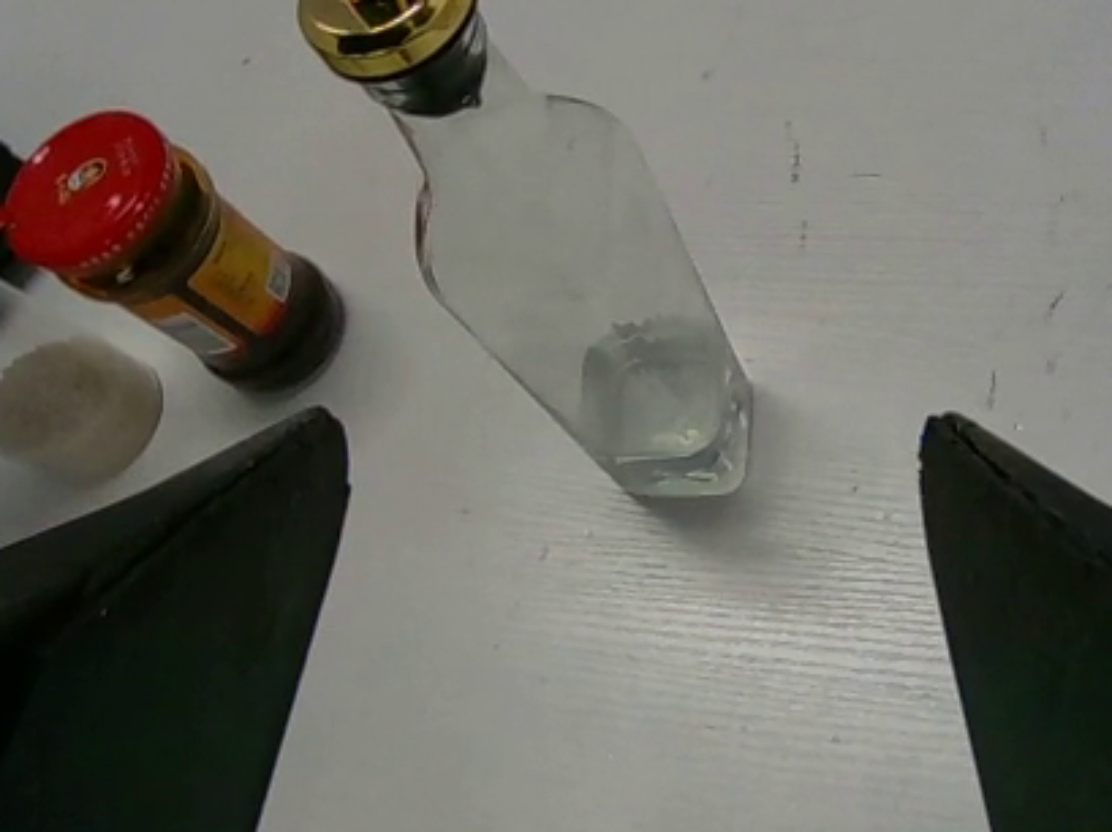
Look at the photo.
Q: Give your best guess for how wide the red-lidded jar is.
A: 2.3 inches
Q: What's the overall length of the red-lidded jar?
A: 5.7 inches
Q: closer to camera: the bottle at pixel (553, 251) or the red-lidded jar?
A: The bottle
